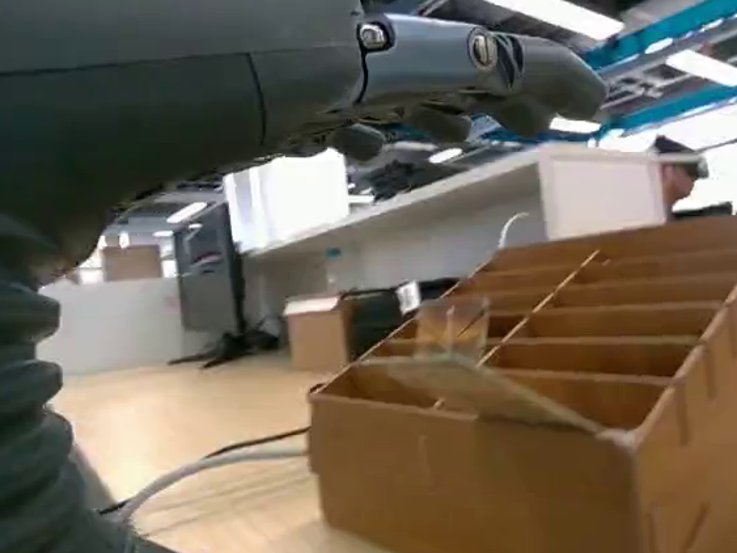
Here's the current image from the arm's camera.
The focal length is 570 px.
camera to the spot at pixel (683, 321) distance pls
Tell me briefly.
=> Close to 22.9 cm.
Give me the difference in range between the spot at pixel (642, 211) and the spot at pixel (520, 511), the first being farther. Answer in a sentence.
=> The spot at pixel (642, 211) is farther by 47.2 cm.
What's the distance from my viewpoint to the spot at pixel (485, 457)? Tell me briefly.
=> 20.9 cm, roughly.
